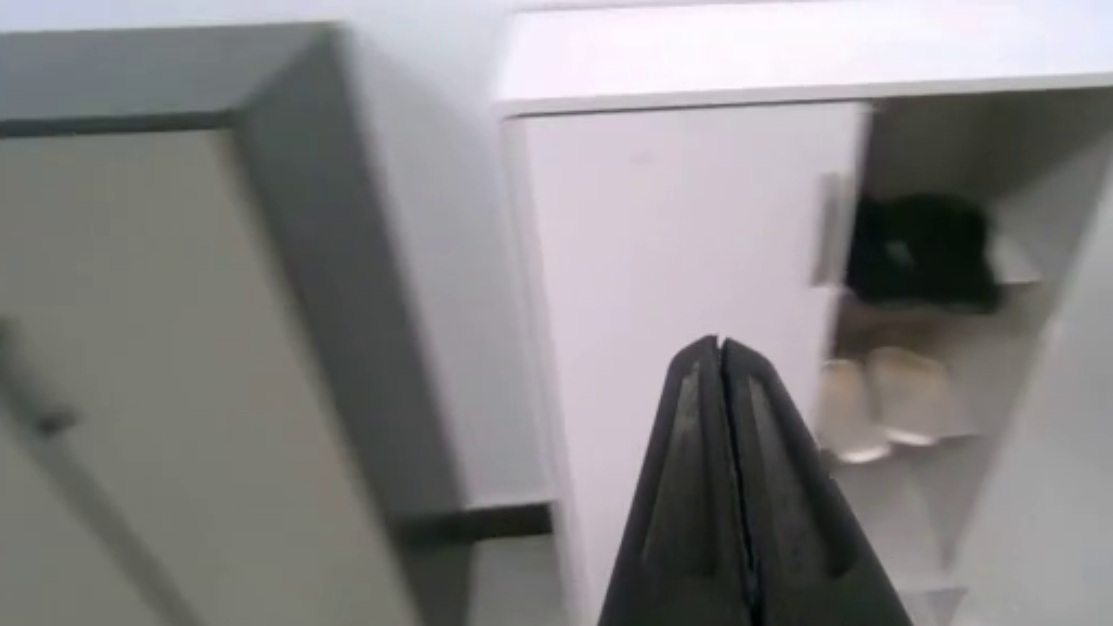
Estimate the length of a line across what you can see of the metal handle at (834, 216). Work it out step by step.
Real size ~ 8.2 cm
Opposite edges: (828, 283), (838, 173)
Size in pixels = sqrt((838 - 828)**2 + (283 - 173)**2) = 110 px
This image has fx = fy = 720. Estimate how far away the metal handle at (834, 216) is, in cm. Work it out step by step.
Distance from the camera = focal length * real size / size in pixels = 720 * 8.2 / 110 = 53.7 cm
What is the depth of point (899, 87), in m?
0.45
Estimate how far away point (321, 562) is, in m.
0.69
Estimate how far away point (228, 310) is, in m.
0.51
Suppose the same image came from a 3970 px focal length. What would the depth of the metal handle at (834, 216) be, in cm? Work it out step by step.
Distance from the camera = focal length * real size / size in pixels = 3970 * 8.2 / 110 = 295.9 cm
